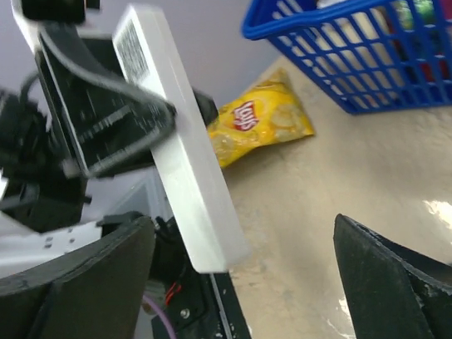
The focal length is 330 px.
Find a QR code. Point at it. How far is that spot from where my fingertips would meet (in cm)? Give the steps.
Where the fingertips would meet: pixel (242, 223), depth: about 14.9 cm
QR code: pixel (129, 47), depth: about 17.9 cm
Forward = object depth - fingertip depth = 17.9 - 14.9 = 3.0 cm
Right of the fingertips: about -6.3 cm
Down from the fingertips: about -9.3 cm
Straight-line distance = sqrt(forward^2 + right^2 + down^2) = sqrt(3.0^2 + (-6.3)^2 + (-9.3)^2) = 11.6 cm
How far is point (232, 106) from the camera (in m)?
0.59
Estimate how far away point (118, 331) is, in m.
0.11
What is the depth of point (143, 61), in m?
0.17
